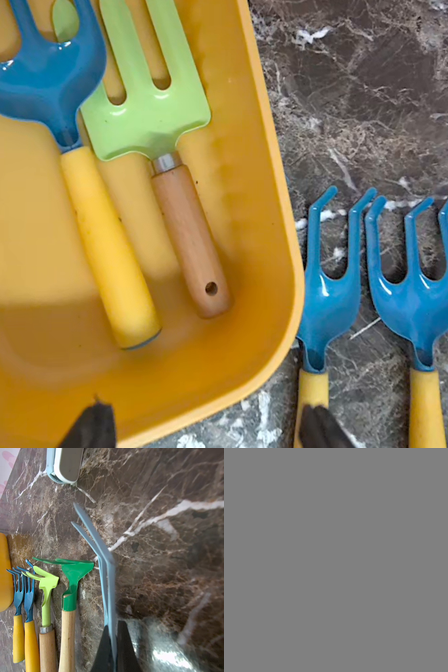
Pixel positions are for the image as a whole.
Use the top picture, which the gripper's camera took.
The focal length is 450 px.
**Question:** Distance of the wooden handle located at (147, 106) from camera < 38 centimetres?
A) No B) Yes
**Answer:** B

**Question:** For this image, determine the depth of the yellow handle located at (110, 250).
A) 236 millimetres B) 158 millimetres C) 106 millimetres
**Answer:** A

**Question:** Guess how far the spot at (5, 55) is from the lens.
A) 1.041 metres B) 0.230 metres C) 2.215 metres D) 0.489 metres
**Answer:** B

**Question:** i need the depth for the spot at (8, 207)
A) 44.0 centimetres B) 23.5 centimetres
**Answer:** B

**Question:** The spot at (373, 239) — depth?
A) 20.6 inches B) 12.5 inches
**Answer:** B

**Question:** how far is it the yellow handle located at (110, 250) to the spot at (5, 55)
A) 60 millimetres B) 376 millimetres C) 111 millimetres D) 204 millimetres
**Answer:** C

